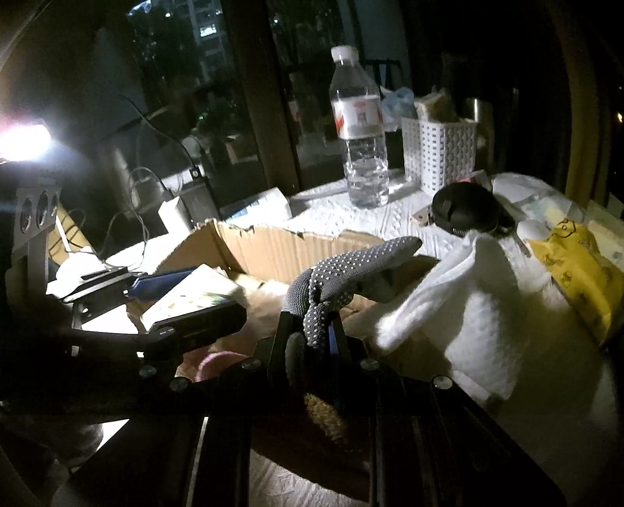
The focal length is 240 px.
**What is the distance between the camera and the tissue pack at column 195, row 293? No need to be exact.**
14 cm

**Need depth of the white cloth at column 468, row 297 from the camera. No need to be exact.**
8 cm

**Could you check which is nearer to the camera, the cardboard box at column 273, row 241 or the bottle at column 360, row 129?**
The cardboard box

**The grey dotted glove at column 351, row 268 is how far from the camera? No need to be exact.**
12 cm

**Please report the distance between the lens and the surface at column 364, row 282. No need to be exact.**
13 cm

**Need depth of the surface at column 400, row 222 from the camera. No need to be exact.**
29 cm

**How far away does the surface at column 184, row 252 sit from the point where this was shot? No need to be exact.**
22 cm

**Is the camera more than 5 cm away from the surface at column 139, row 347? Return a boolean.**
True

